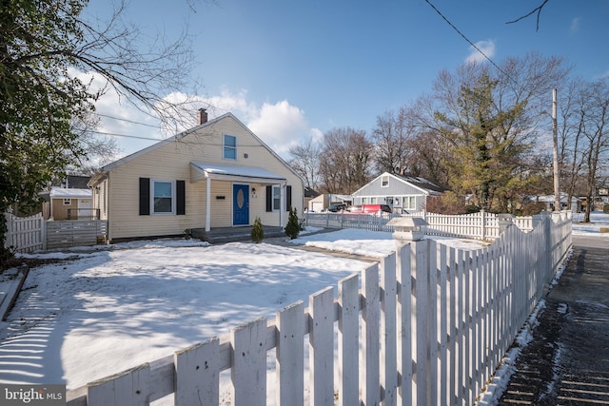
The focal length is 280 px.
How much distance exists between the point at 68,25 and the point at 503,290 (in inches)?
297

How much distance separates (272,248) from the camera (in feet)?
28.1

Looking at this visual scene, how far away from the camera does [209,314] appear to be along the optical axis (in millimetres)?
3840

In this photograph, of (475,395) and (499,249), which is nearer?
(475,395)

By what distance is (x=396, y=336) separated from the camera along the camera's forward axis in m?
1.73

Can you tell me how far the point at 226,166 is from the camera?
43.2 ft

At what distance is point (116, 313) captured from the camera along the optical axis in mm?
3834

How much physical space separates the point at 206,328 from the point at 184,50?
4.67 meters

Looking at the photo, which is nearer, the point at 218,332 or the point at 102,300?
the point at 218,332

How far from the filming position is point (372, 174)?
47219 millimetres

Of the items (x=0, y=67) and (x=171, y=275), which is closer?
(x=0, y=67)

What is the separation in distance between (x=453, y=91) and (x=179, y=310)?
988 inches

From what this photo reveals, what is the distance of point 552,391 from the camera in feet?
8.46

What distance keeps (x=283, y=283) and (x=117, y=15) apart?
17.2ft

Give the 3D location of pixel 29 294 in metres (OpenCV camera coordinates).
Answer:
(-4.54, 1.51, 4.70)

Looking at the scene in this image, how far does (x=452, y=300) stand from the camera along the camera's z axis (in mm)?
2193

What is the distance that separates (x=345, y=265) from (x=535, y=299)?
3432mm

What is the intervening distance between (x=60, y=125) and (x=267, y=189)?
10.1m

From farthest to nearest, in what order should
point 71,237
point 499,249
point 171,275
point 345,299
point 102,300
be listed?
point 71,237 > point 171,275 > point 102,300 > point 499,249 > point 345,299

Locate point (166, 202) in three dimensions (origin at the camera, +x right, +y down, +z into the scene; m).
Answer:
(-5.72, -0.04, 11.75)

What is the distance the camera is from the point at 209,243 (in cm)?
1086

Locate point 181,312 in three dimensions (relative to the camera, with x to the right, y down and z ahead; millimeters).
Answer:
(-1683, 1495, 3885)

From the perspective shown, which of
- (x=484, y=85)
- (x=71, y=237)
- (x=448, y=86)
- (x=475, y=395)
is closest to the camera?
(x=475, y=395)
